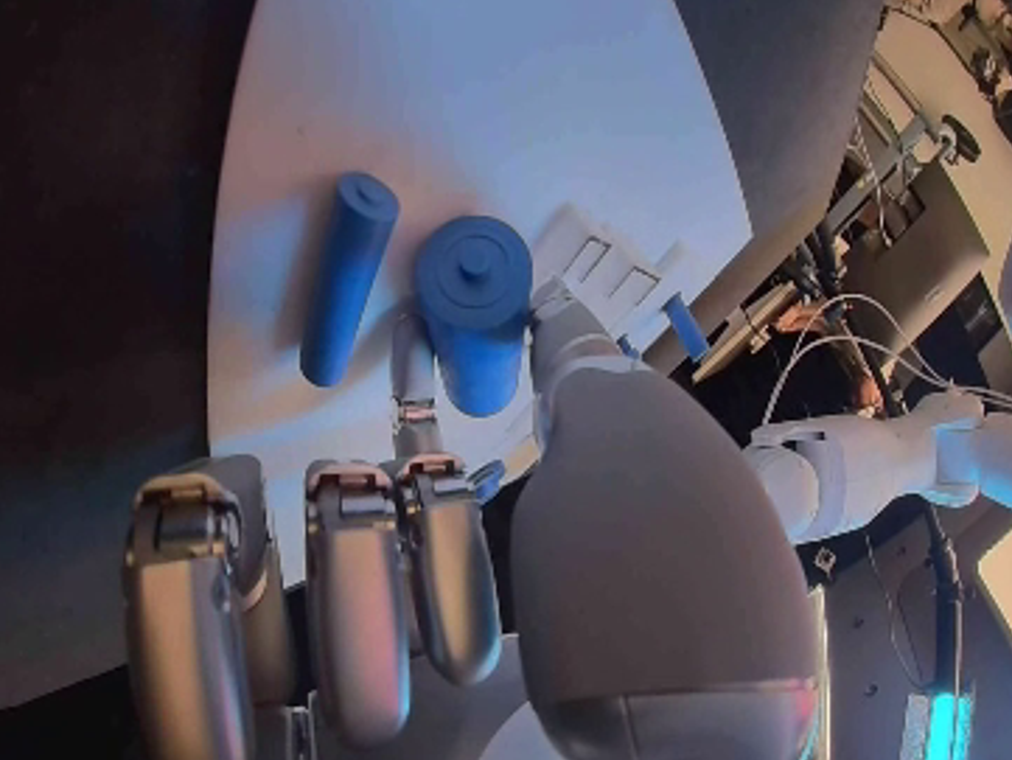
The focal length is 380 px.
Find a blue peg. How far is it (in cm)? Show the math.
Pixel: (349, 276)
Edge pixels: (308, 380), (374, 177)
Apparent size = √((374 - 308)² + (380 - 177)²) = 213 px
Real size ≈ 4.8 cm
Depth = focal length · real size / apparent size = 380 · 4.8 / 213 = 8.6 cm
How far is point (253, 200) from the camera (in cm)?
6.5
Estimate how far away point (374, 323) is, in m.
0.119
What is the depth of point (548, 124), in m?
0.094
